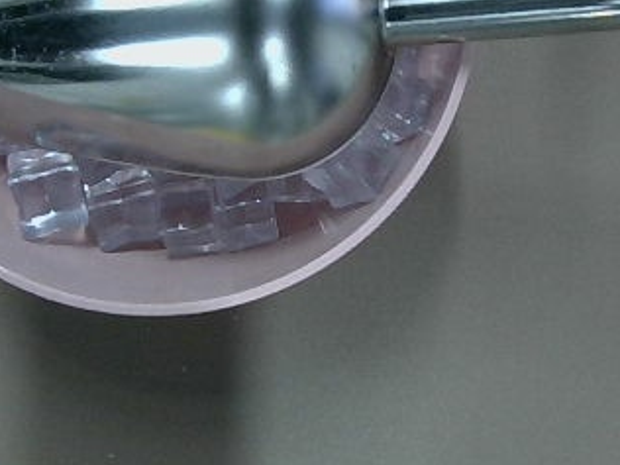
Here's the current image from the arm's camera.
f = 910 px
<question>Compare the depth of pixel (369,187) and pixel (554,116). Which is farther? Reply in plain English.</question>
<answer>Pixel (554,116) is deeper.</answer>
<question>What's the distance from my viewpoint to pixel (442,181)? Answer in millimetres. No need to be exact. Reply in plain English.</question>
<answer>367 millimetres from the camera.</answer>
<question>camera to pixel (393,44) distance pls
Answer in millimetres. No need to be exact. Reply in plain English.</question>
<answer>I'd say 265 millimetres.</answer>
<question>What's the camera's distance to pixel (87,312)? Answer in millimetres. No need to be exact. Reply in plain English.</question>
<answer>Somewhere near 380 millimetres.</answer>
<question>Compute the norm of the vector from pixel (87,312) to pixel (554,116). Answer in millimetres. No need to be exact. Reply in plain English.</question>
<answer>About 207 millimetres apart.</answer>
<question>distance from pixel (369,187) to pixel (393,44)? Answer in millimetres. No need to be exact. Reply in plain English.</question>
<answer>About 56 millimetres, straight-line.</answer>
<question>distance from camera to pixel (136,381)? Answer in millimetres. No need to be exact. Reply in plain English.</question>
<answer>379 millimetres.</answer>
